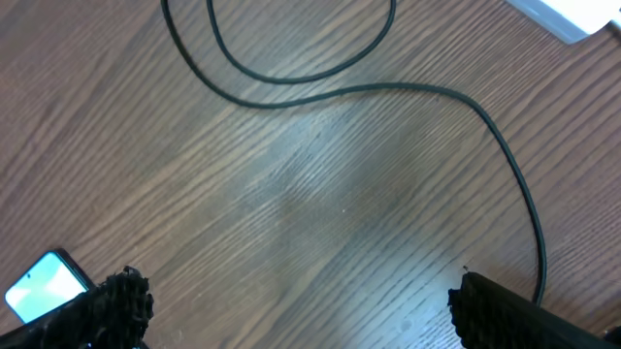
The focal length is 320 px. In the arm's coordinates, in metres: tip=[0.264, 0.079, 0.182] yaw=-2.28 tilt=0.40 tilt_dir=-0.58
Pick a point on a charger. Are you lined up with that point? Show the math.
Charger: at (574, 18)
Going straight down, the gripper lands at: (320, 205)
Offset right in the image ~ 0.197 m
Offset up in the image ~ 0.152 m
Image right, in the arm's axes = (cos(yaw), sin(yaw)) = (cos(-2.28), sin(-2.28)) = (-0.651, -0.759)
Image up, in the arm's axes = (-sin(yaw), cos(yaw)) = (0.759, -0.651)
Move = offset right * image right + offset up * image up = 0.197 * (-0.651, -0.759) + 0.152 * (0.759, -0.651) = (-0.013, -0.248) m
Goal = tip + move = (0.264, 0.079) + (-0.013, -0.248) = (0.251, -0.169) m
Length of the move = sqrt((-0.013)**2 + (-0.248)**2) = 0.248 m
Lined up (within 0.02 m)? 0.248 >= 0.02, so no
